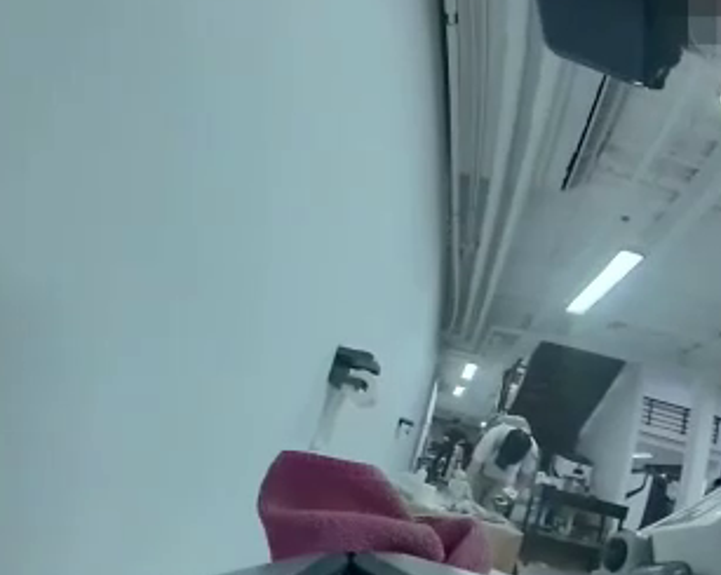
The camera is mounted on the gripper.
Q: How far off is point [193, 524] from whoever took this picture? Use centimetres.
A: 39.6 centimetres
Q: Estimate the camera's range to point [433, 264]. Use centimetres.
A: 244.2 centimetres
Q: In this image, which is closer: point [45, 515] or point [499, 268]?
A: point [45, 515]
Q: Is it the case that point [564, 294] is closer to the camera than point [273, 139]? Write 1 for yes and 0 for no.
A: 0
